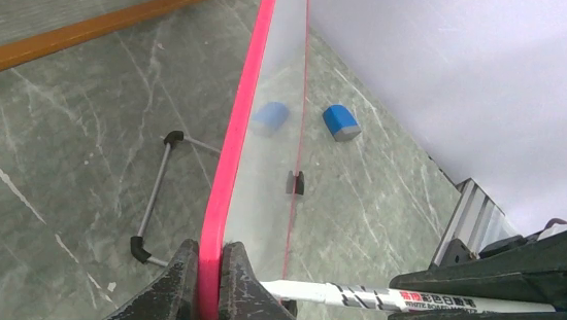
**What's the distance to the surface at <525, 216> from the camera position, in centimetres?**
84.0 cm.

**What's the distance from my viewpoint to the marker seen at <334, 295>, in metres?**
0.189 m.

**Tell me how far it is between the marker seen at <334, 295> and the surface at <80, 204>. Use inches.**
10.8 in.

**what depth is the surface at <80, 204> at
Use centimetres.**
37.5 cm.

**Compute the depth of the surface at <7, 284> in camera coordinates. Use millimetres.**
306 mm.

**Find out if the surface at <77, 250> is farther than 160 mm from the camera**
Yes.

